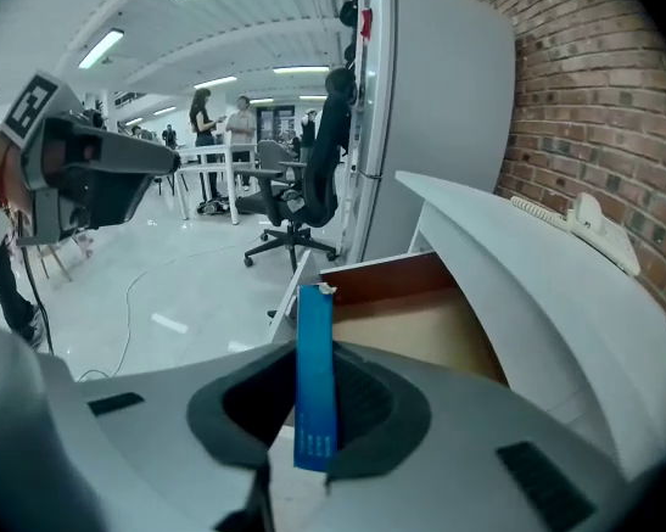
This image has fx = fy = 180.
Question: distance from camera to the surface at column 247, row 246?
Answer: approximately 1.348 m

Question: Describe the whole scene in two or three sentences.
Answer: A gripper is working near a white piece of furniture with a phone on top, beside a tall pale cabinet-like unit and a brick wall. Behind it is a bright, open room with a glossy white floor, a black office chair and white tables. A few people are standing in the background, and another handheld device is visible on the left.

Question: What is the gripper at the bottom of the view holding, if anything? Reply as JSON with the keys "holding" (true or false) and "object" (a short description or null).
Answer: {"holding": true, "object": "long, flat blue item"}

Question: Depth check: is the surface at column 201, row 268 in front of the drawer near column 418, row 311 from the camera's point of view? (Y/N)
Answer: N

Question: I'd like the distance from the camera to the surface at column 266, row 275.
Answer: approximately 1.110 m

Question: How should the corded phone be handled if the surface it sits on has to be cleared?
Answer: Lift it gently, without tugging the cord.

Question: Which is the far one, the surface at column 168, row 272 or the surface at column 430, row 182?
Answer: the surface at column 168, row 272

